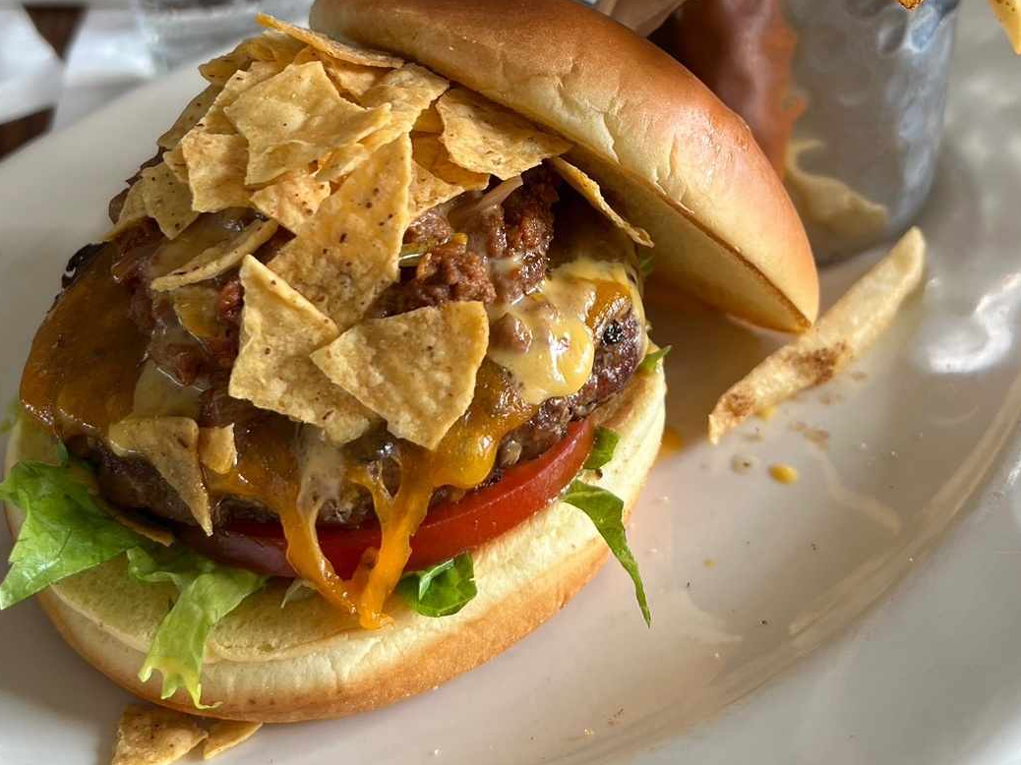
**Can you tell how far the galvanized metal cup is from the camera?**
About 39.5 cm.

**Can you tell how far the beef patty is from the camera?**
About 31.7 cm.

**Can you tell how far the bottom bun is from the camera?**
About 31.3 cm.

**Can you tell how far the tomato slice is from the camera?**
About 31.6 cm.

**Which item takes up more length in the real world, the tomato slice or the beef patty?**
The beef patty is physically larger.

